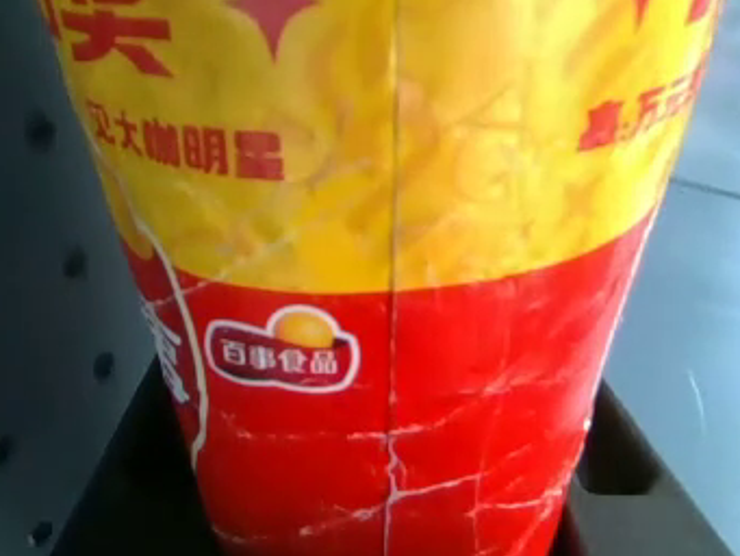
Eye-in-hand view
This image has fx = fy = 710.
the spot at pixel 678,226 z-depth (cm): 37.8
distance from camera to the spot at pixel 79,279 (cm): 12.3
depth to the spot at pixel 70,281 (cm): 12.1
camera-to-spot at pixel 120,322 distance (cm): 13.6
